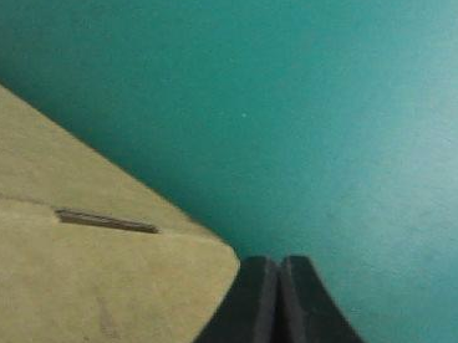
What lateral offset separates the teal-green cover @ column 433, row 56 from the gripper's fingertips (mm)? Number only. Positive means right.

+77

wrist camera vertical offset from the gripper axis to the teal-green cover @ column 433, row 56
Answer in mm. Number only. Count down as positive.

-6

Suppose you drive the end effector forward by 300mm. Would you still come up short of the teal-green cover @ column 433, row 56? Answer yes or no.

no

